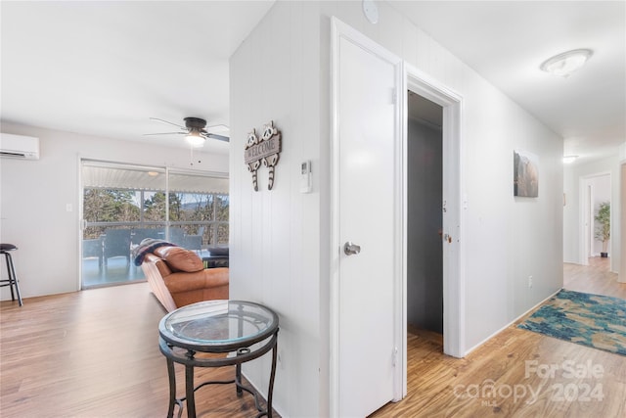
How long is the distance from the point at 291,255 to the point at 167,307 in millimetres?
2414

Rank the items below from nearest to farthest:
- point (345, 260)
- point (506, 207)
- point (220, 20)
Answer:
1. point (345, 260)
2. point (220, 20)
3. point (506, 207)

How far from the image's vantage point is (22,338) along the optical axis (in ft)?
8.64

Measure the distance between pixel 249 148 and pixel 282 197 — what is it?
1.59 ft

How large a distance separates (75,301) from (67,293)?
578 mm

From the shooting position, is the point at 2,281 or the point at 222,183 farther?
the point at 222,183

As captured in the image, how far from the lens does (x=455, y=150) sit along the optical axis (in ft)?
7.17

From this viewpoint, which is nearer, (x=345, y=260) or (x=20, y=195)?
(x=345, y=260)

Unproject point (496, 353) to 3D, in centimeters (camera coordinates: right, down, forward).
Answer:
(150, 119, 229)

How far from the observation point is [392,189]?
5.57ft

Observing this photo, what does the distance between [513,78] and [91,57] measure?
11.8 ft

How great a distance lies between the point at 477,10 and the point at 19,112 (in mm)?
4932

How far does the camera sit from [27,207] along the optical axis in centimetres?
397

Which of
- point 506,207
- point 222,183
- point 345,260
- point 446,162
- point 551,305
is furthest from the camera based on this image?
point 222,183

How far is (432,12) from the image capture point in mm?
1710

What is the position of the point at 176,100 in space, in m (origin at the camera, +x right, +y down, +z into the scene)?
(-1.51, -1.20, 3.08)

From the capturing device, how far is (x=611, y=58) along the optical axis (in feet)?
7.26

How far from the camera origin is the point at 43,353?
2334 mm

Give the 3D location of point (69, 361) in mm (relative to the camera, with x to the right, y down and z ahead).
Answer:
(-1931, 1212, 2217)

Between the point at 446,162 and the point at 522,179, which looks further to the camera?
the point at 522,179

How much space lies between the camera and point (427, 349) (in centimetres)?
235

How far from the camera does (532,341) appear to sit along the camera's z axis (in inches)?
99.0

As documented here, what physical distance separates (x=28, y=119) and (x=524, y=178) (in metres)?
6.20
